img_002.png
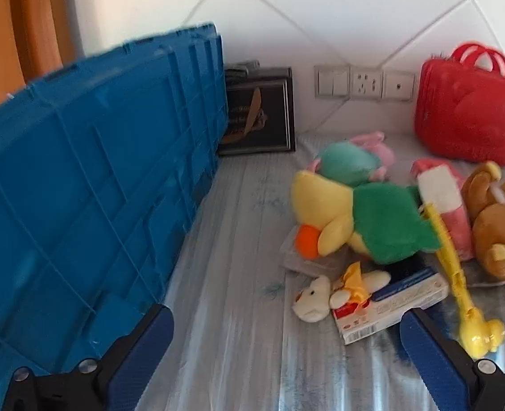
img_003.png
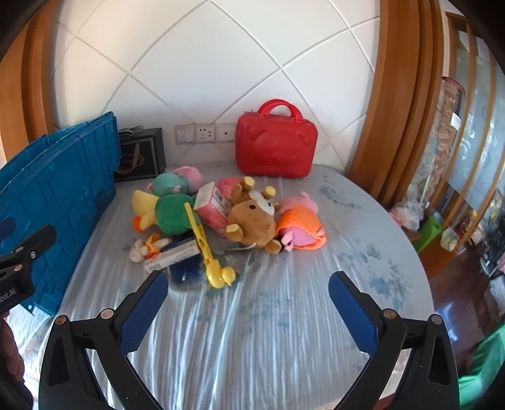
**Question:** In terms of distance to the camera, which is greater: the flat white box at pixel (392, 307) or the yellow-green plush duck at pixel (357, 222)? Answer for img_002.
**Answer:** The yellow-green plush duck

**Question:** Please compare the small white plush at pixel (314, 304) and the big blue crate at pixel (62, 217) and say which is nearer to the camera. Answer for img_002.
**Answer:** The big blue crate

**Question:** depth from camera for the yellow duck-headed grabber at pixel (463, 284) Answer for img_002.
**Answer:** Roughly 217 mm

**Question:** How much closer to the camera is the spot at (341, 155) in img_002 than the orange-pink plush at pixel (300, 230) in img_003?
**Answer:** 65 mm

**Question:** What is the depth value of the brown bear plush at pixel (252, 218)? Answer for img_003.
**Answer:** Roughly 414 mm

